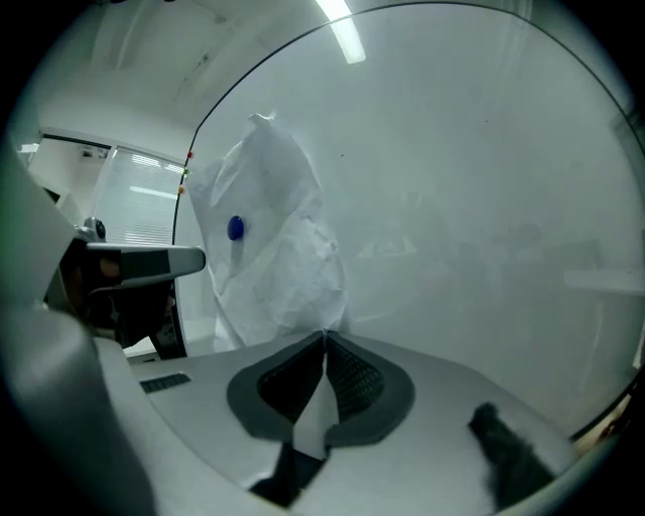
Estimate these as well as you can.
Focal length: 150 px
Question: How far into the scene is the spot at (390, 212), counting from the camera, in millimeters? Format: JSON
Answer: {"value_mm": 92}

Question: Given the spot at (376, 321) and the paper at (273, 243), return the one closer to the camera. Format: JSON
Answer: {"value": "spot at (376, 321)"}

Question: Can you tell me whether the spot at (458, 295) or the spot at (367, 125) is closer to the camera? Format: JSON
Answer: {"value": "spot at (458, 295)"}

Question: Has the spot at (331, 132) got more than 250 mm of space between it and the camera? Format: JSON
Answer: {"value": false}

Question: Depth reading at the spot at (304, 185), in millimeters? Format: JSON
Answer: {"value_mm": 122}

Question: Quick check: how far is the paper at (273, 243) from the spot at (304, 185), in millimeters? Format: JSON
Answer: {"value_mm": 59}

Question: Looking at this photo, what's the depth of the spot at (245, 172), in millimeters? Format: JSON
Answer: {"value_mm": 160}

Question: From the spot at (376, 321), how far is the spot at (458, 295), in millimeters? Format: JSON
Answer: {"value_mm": 53}

